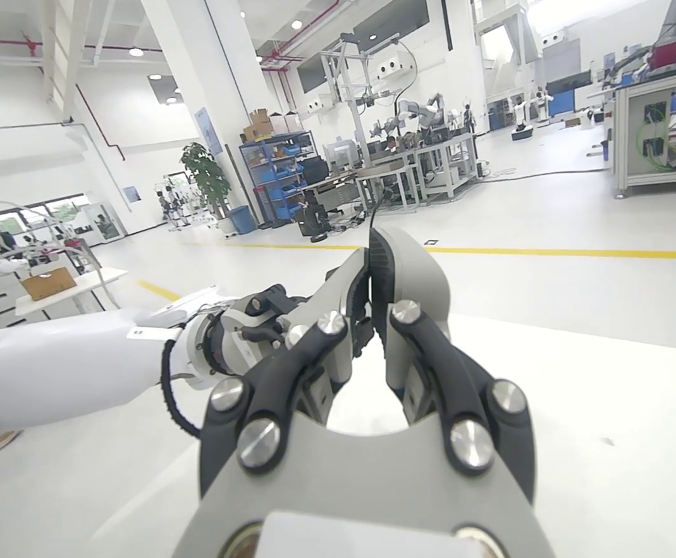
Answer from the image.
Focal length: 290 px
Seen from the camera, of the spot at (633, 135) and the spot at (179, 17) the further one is the spot at (179, 17).
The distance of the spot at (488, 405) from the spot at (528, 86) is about 23 feet.
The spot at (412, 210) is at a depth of 12 feet.
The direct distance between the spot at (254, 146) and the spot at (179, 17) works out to 5 feet.
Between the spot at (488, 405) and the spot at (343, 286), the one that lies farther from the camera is the spot at (343, 286).
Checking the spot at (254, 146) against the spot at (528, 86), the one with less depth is the spot at (254, 146).
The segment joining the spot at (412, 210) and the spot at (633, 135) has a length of 7 feet.
